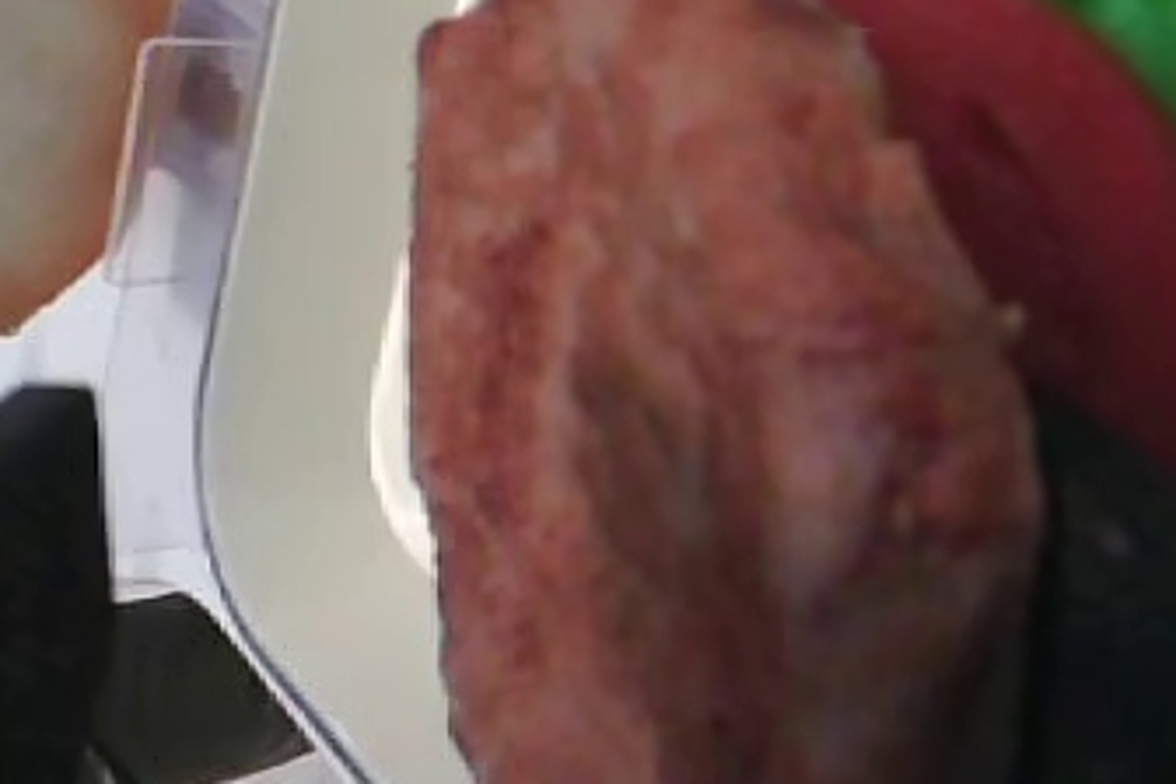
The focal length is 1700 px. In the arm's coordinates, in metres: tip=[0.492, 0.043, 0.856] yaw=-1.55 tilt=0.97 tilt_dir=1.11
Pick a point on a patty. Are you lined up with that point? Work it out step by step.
Patty: pixel (722, 477)
Going straight down, the gripper lands at: (528, 491)
Gap right in the picture ≈ 0.022 m
Gap up in the picture ≈ 0.005 m
Picture right, in the arm's axes = (cos(yaw), sin(yaw)) = (cos(-1.55), sin(-1.55)) = (0.021, -1.000)
Picture up, in the arm's axes = (-sin(yaw), cos(yaw)) = (1.000, 0.021)
Move = gap right × picture right + gap up × picture up = 0.022 × (0.021, -1.000) + 0.005 × (1.000, 0.021) = (0.005, -0.022) m
Target = tip + move = (0.492, 0.043) + (0.005, -0.022) = (0.497, 0.021) m
Length of the move = √(0.005² + (-0.022)²) = 0.023 m
Lined up (within 0.02 m)? 0.023 ≥ 0.02, so no
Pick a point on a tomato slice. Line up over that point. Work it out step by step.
Tomato slice: pixel (1086, 232)
Going straight down, the gripper lands at: (528, 491)
Gap right in the picture ≈ 0.025 m
Gap up in the picture ≈ 0.018 m
Picture right, in the arm's axes = (cos(yaw), sin(yaw)) = (cos(-1.55), sin(-1.55)) = (0.021, -1.000)
Picture up, in the arm's axes = (-sin(yaw), cos(yaw)) = (1.000, 0.021)
Move = gap right × picture right + gap up × picture up = 0.025 × (0.021, -1.000) + 0.018 × (1.000, 0.021) = (0.019, -0.025) m
Target = tip + move = (0.492, 0.043) + (0.019, -0.025) = (0.511, 0.018) m
Length of the move = √(0.019² + (-0.025)²) = 0.031 m
Already lined up (within 0.02 m)? 0.031 ≥ 0.02, so no
